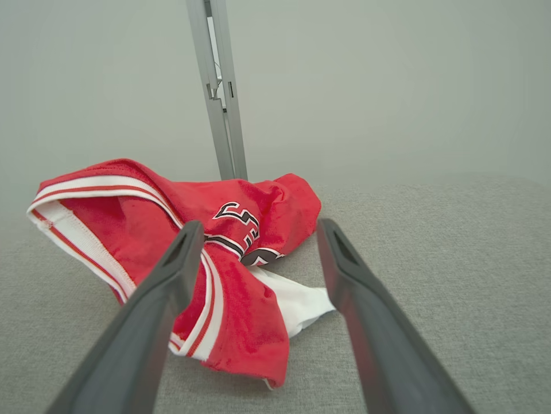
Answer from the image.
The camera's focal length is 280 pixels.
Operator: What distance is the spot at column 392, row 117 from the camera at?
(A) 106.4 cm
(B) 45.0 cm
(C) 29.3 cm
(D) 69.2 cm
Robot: D
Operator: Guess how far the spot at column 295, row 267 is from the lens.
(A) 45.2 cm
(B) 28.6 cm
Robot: B
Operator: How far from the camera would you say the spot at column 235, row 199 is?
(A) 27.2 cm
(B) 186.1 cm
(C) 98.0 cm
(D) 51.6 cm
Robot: A
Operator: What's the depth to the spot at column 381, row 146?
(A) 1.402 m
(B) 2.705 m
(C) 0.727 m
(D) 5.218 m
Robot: C
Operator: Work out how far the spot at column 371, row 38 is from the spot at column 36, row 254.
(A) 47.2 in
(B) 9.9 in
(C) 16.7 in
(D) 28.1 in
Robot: D
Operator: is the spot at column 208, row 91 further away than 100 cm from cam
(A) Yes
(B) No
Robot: B
